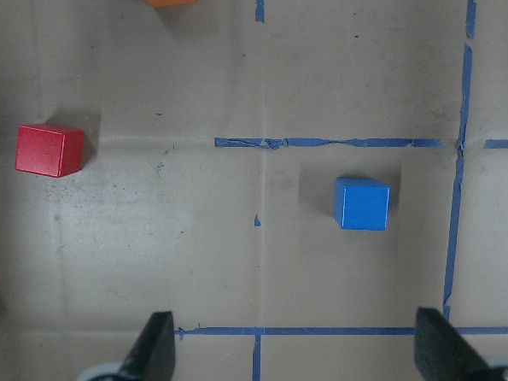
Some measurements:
[request] After a horizontal mirror of the image, is the blue block @ (360,209) found to the left or right of the red block @ (49,150)?
[1] right [2] left
[reply] 2
[request] Would turning the camera to the left make the red block @ (49,150) drift toward the edge of the frame?
[1] yes [2] no
[reply] 2
